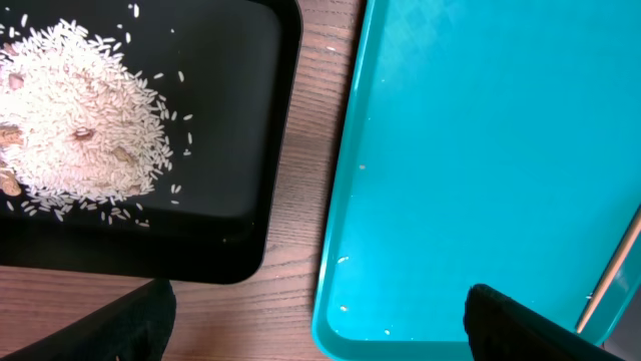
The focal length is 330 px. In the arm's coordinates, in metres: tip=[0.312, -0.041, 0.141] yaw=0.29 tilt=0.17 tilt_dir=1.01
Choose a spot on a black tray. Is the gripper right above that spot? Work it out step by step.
Black tray: pixel (232, 45)
Where the gripper would land: (294, 158)
Error right in the image ≈ -0.037 m
Error up in the image ≈ 0.075 m
Image right, in the arm's axes = (cos(yaw), sin(yaw)) = (cos(0.29), sin(0.29)) = (0.958, 0.286)
Image up, in the arm's axes = (-sin(yaw), cos(yaw)) = (-0.286, 0.958)
Move = error right · image right + error up · image up = -0.037 · (0.958, 0.286) + 0.075 · (-0.286, 0.958) = (-0.057, 0.061) m
Goal = tip + move = (0.312, -0.041) + (-0.057, 0.061) = (0.255, 0.020) m
Length of the move = √((-0.057)² + 0.061²) = 0.083 m
Lined up (within 0.02 m)? 0.083 ≥ 0.02, so no
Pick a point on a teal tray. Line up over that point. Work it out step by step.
Teal tray: pixel (486, 196)
Where the gripper would land: (294, 158)
Error right in the image ≈ 0.154 m
Error up in the image ≈ -0.033 m
Image right, in the arm's axes = (cos(yaw), sin(yaw)) = (cos(0.29), sin(0.29)) = (0.958, 0.286)
Image up, in the arm's axes = (-sin(yaw), cos(yaw)) = (-0.286, 0.958)
Move = error right · image right + error up · image up = 0.154 · (0.958, 0.286) + (-0.033) · (-0.286, 0.958) = (0.157, 0.012) m
Goal = tip + move = (0.312, -0.041) + (0.157, 0.012) = (0.469, -0.029) m
Length of the move = √(0.157² + 0.012²) = 0.157 m
Lined up already (within 0.02 m)? 0.157 ≥ 0.02, so no
